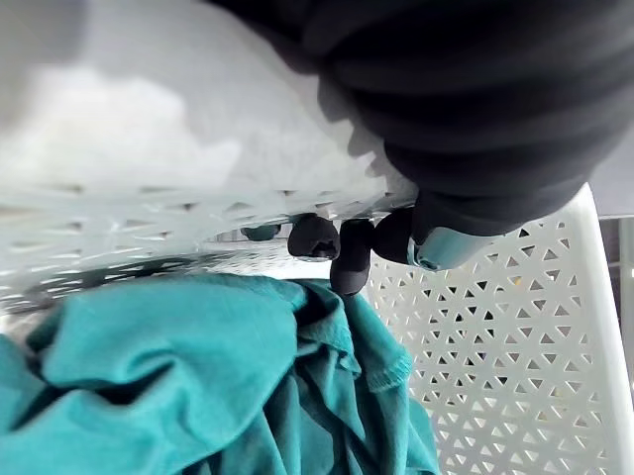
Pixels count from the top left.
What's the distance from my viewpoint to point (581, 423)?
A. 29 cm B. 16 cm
B
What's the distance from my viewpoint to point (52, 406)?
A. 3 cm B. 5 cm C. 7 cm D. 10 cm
C
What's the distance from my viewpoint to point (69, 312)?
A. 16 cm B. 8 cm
B
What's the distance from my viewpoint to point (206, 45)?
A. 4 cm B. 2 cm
A
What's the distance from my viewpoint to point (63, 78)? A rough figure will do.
3 cm.
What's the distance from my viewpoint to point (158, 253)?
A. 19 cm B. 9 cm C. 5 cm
B
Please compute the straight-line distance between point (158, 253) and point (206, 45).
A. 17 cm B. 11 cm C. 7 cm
C
